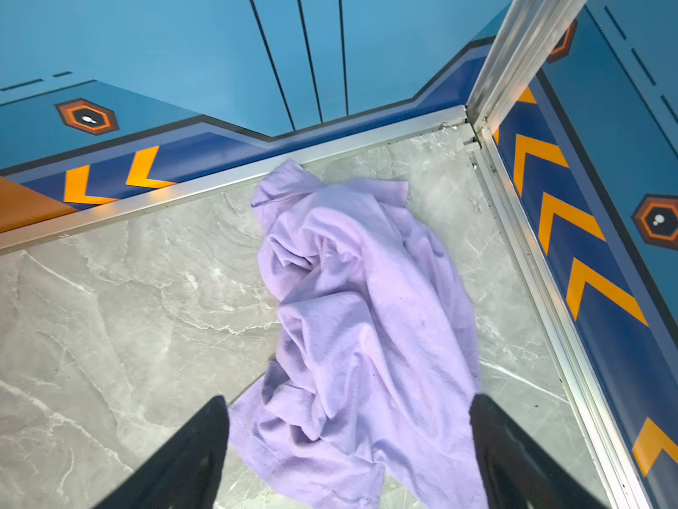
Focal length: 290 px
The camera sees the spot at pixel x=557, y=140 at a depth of 31.2 cm.
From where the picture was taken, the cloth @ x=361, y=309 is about 27.5 cm away.
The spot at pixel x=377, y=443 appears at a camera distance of 29.4 cm.
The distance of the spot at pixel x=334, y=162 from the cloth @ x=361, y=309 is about 19.7 cm.
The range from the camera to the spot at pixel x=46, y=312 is 36.5 cm.
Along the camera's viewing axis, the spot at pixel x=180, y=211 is 38.1 cm out.
